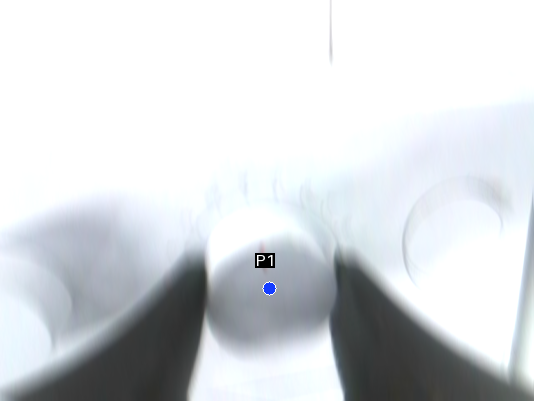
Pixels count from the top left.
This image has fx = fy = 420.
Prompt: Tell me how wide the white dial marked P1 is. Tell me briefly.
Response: About 3.5 cm across.

